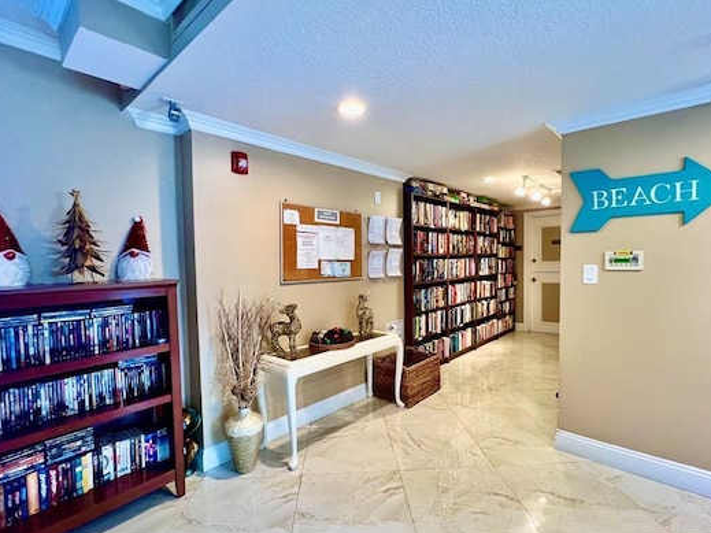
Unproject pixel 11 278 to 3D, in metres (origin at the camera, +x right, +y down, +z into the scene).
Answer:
(-1.50, 0.06, 1.56)

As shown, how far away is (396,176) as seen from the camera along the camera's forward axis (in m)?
3.61

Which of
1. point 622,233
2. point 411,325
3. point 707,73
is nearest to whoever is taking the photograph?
point 707,73

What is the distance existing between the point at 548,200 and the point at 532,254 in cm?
166

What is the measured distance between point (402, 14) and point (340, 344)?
198 cm

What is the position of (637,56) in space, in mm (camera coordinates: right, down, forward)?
(1230, -910, 1557)

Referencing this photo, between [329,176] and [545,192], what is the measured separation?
300 cm

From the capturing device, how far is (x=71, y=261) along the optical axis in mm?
1766

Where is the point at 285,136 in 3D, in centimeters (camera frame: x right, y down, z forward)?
(-49, -91, 252)

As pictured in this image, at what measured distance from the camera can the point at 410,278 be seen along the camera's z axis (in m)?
3.76

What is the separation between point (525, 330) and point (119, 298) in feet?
19.4

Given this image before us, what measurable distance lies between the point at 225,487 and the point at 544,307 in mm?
5491

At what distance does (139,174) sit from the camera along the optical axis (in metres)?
2.12

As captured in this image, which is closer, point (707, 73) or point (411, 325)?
point (707, 73)

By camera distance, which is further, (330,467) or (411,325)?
(411,325)

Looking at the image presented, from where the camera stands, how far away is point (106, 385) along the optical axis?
1803mm

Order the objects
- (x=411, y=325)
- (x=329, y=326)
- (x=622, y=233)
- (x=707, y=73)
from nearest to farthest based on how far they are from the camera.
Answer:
(x=707, y=73) → (x=622, y=233) → (x=329, y=326) → (x=411, y=325)

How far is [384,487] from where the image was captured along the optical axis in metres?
1.99

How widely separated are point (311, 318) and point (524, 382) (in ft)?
7.62

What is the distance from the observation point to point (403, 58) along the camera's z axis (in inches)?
60.9

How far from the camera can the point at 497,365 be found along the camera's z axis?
419cm

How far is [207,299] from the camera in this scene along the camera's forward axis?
2242mm

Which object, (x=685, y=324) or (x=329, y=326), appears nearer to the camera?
(x=685, y=324)
